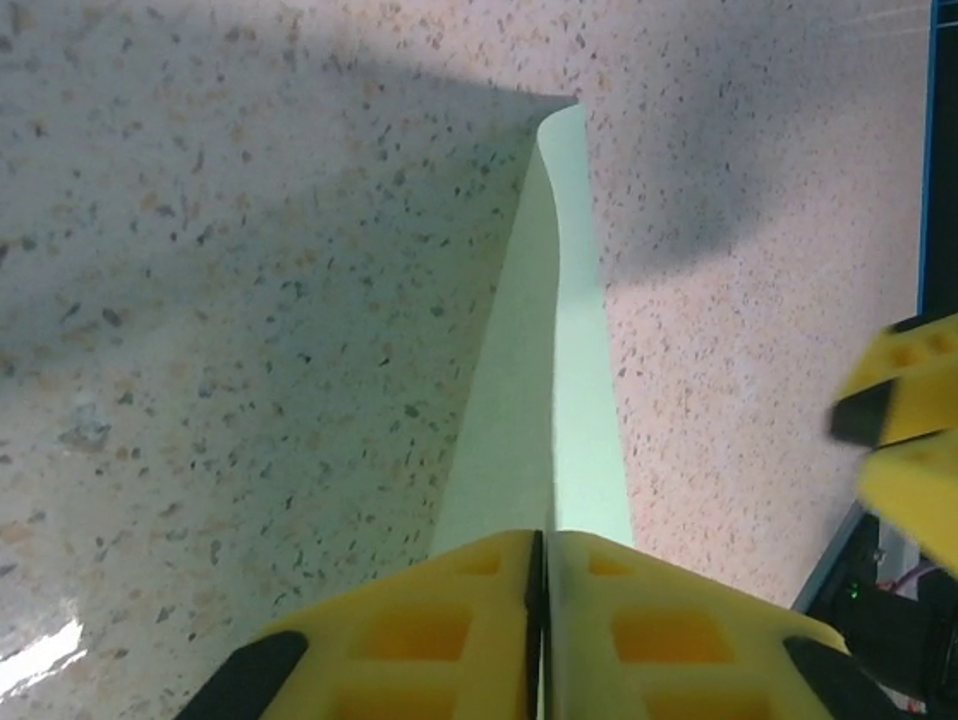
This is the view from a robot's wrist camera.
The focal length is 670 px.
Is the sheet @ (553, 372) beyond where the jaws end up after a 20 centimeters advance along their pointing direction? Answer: Nope.
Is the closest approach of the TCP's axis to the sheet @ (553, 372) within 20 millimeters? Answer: Nope.
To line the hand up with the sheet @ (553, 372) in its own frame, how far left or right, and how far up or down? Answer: 0.2 centimeters right / 3.9 centimeters down.
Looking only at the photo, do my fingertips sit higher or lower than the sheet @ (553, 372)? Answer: Lower.
